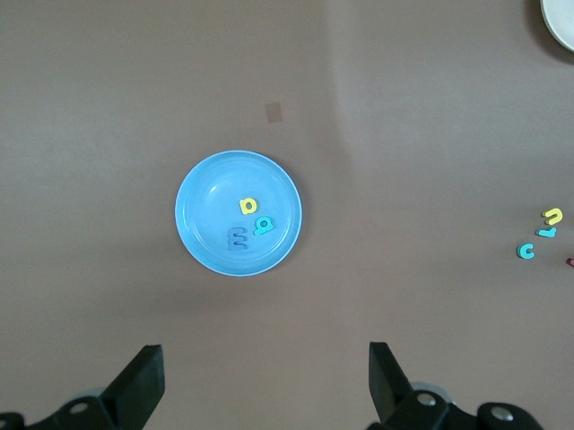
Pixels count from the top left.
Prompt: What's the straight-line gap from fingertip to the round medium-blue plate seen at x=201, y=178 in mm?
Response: Around 420 mm, I'd say.

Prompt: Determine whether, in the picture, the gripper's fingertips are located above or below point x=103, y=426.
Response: In the picture, the gripper's fingertips are above point x=103, y=426.

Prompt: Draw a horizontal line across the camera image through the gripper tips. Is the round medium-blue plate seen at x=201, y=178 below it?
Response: No.

